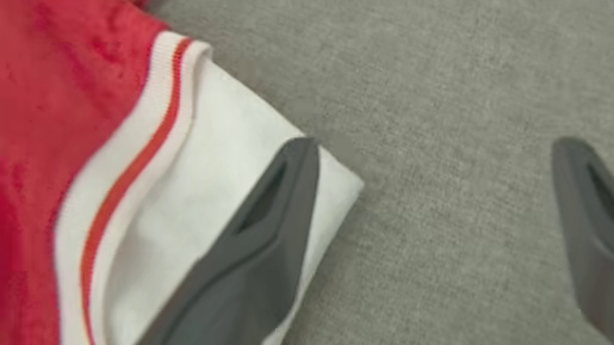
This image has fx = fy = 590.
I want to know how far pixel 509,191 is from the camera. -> Maybe 186 mm.
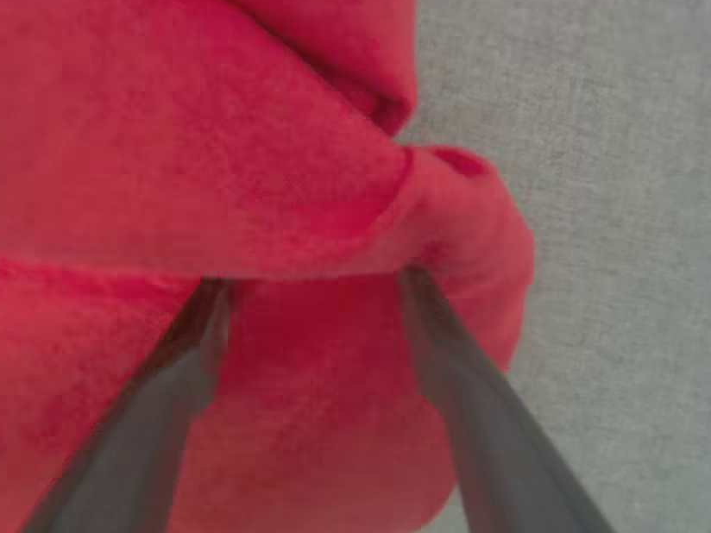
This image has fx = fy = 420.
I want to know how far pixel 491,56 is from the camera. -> Maybe 110 mm.
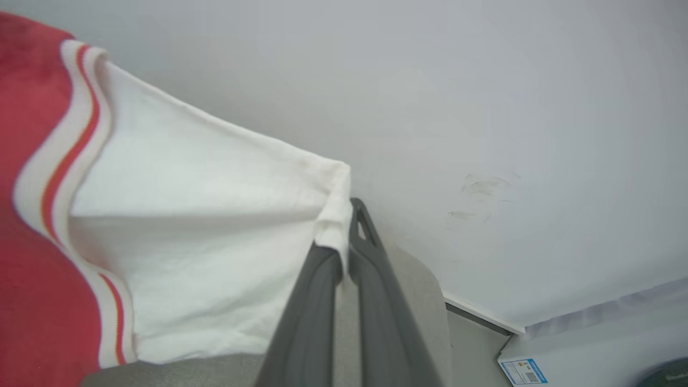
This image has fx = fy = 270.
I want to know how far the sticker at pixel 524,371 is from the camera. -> Maybe 747 mm.
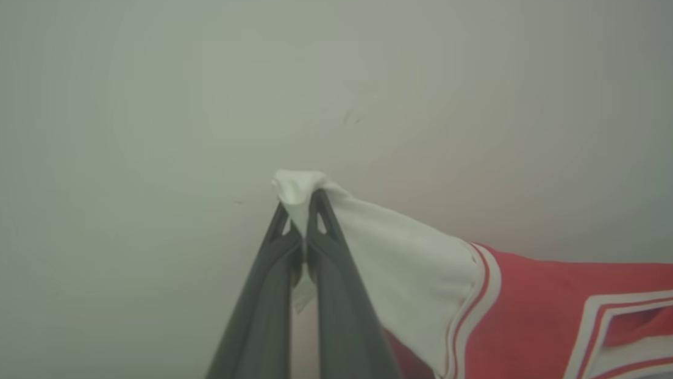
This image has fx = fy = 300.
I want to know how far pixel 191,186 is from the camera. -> Maybe 281 mm.
